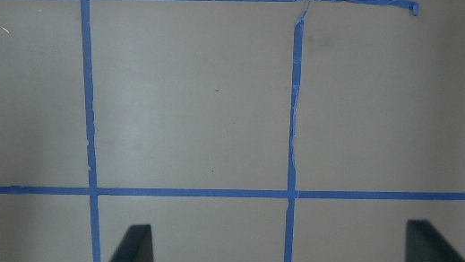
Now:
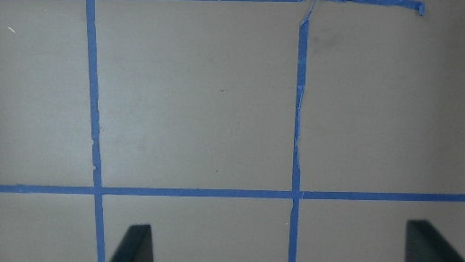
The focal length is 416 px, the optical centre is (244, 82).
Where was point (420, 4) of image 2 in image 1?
[414, 4]
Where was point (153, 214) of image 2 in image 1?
[148, 215]
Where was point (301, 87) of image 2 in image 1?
[296, 87]
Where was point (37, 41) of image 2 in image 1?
[31, 42]
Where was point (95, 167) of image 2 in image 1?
[90, 168]
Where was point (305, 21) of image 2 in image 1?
[300, 21]
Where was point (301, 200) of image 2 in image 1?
[297, 200]
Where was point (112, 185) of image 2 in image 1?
[107, 185]
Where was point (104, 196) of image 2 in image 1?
[99, 197]
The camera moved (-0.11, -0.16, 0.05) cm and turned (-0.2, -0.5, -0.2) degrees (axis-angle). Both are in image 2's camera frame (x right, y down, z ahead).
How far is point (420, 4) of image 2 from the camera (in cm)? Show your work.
In image 1: (414, 4)
Lens distortion: small
With the camera's turn undone = (414, 4) rotated by (0.2, 0.5, 0.2) degrees = (419, 3)
Disparity in x = 419 - 420 = -1 px, too small to triangulate
Depth: about 46.7 cm
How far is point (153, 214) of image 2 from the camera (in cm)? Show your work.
In image 1: (148, 215)
Lens distortion: small
With the camera's turn undone = (148, 215) rotated by (0.2, 0.5, 0.2) degrees = (151, 213)
Disparity in x = 151 - 153 = -2 px, too small to triangulate
Depth: about 51.8 cm
